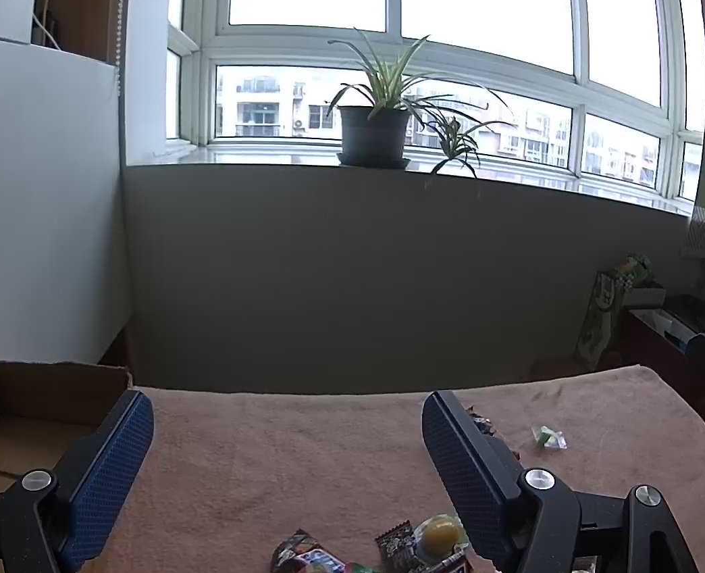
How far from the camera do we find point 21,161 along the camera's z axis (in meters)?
0.368

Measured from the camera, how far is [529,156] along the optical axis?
1.645m

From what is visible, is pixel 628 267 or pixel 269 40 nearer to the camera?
pixel 628 267

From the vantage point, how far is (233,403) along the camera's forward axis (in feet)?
1.260

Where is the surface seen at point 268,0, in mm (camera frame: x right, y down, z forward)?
(-271, -1065, 1256)

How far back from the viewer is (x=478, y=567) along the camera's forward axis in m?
0.236

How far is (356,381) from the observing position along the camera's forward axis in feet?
3.103

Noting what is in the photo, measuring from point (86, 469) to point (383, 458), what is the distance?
30.3 cm

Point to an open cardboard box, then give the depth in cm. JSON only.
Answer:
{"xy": [25, 429], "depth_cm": 27.9}

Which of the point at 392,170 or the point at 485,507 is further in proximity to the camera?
the point at 392,170

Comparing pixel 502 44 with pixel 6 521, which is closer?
pixel 6 521

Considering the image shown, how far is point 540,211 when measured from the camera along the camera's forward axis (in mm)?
869

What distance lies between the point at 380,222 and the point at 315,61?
2.942 ft

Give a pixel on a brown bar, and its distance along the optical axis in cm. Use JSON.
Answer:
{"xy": [306, 561], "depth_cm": 21.9}

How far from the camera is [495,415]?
40.5 cm

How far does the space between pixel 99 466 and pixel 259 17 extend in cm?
160.9

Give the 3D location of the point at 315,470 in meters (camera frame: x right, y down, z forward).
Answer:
(-0.026, 0.151, 0.318)

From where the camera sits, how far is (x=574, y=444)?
1.183ft

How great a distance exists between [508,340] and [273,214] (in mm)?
637
